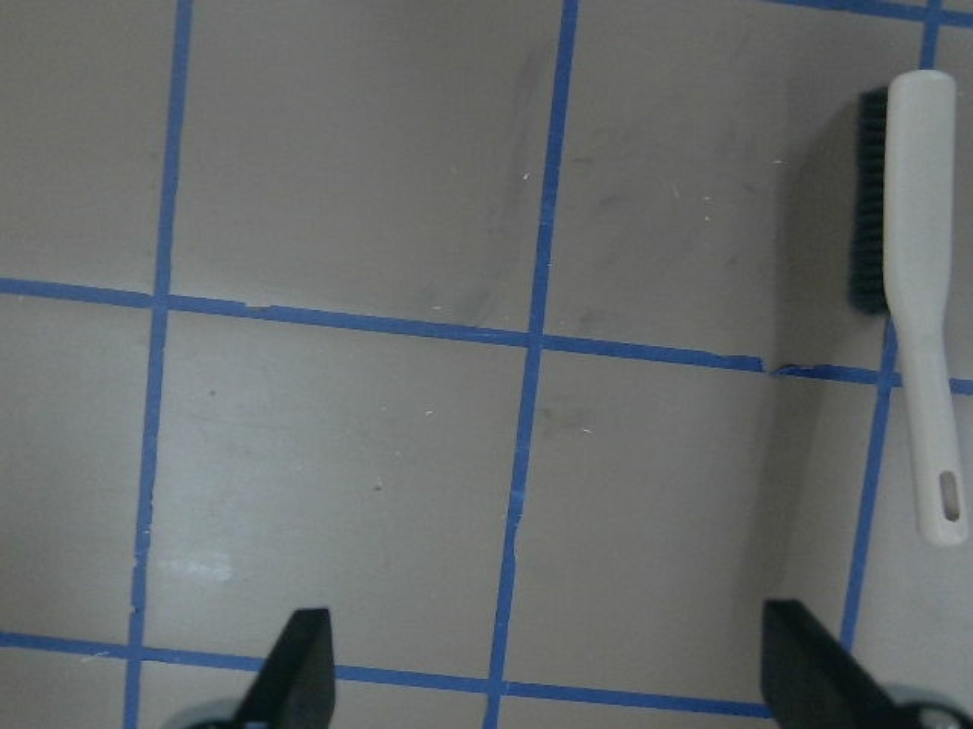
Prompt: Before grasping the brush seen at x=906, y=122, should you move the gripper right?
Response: Yes.

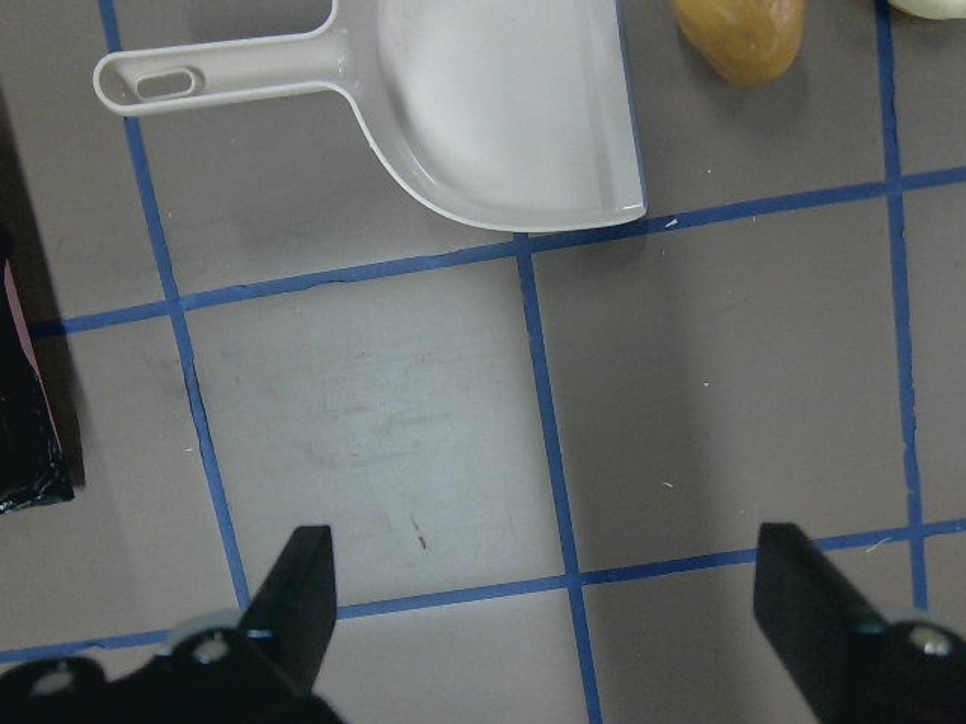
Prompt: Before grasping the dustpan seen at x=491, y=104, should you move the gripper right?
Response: No.

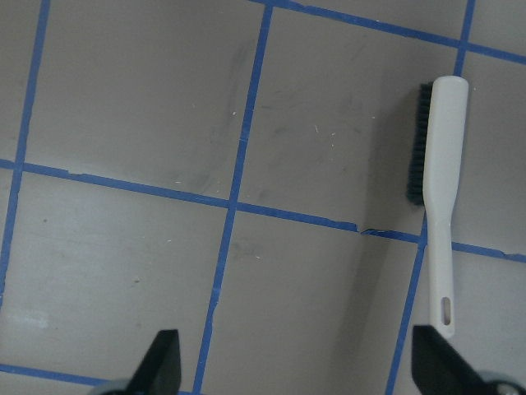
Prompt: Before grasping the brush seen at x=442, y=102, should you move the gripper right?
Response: Yes.

